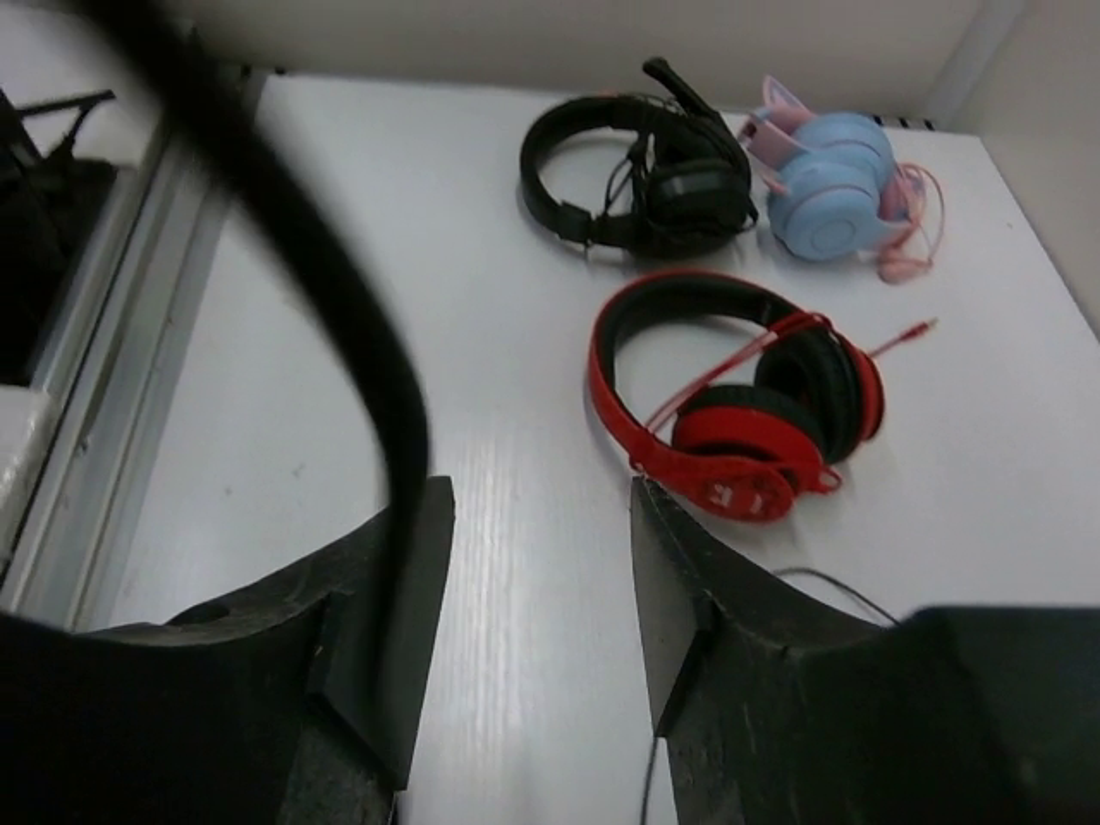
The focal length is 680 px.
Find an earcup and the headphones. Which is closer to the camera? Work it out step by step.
Earcup: pixel (812, 368), depth ≈ 39.5 cm
Headphones: pixel (693, 201), depth ≈ 48.0 cm
Comparison: 39.5 < 48.0
Closer: earcup
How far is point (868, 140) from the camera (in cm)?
53.0
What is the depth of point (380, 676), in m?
0.095
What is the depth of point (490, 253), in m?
0.513
